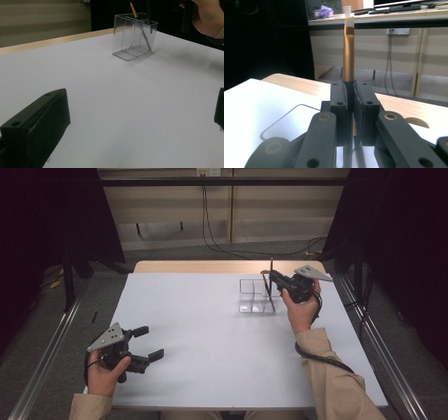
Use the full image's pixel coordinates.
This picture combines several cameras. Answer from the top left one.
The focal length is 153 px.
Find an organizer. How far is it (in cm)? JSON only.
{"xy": [132, 38], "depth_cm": 36.4}
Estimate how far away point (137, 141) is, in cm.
19.7
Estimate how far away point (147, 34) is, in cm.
40.7
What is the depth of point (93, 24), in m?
1.422
